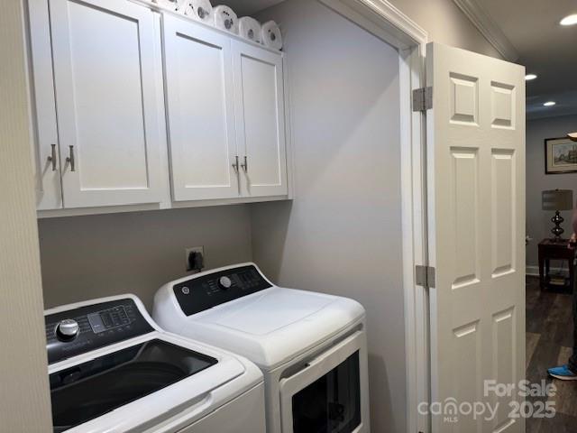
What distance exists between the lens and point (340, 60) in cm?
196

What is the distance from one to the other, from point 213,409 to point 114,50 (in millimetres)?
1220

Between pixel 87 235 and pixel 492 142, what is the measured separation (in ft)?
5.90

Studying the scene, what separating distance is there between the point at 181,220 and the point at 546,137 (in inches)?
226

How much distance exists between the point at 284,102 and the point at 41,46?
3.82 feet

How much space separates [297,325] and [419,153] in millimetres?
861

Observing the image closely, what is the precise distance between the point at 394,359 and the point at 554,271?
5016 mm

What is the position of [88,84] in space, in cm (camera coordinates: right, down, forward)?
(-67, -44, 136)

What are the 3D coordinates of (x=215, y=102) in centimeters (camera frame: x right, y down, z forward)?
(-32, -50, 178)

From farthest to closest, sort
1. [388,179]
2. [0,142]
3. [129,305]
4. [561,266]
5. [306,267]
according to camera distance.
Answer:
[561,266], [306,267], [388,179], [129,305], [0,142]

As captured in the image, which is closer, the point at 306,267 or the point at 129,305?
the point at 129,305

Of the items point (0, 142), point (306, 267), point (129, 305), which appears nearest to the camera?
point (0, 142)

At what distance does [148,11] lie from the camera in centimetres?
152

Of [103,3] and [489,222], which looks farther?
[489,222]

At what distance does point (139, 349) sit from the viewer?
1387 millimetres

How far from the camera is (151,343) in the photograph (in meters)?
1.44

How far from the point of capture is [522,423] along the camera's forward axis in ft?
6.98

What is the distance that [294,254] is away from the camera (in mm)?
2244

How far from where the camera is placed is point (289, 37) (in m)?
2.12

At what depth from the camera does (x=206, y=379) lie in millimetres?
1116

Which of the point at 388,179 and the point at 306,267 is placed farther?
the point at 306,267

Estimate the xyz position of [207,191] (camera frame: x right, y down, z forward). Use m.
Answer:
(-0.35, -0.11, 1.74)

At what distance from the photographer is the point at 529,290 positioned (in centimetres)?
521
